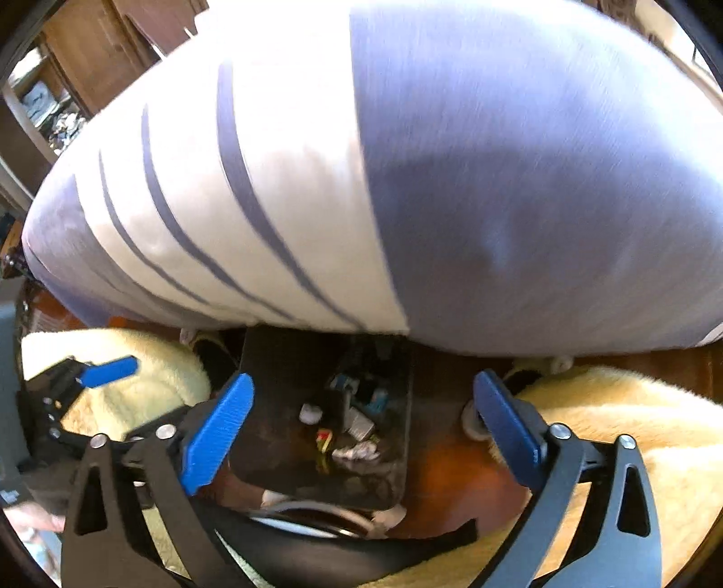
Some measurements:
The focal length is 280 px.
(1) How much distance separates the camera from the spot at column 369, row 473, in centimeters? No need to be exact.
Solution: 39
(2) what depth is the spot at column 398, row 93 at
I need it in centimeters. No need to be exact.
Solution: 6
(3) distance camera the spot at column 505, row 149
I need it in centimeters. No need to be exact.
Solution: 7
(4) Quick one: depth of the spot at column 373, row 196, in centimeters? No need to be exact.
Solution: 9
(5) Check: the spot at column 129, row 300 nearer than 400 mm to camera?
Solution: yes
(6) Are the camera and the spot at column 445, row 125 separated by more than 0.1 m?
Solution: no
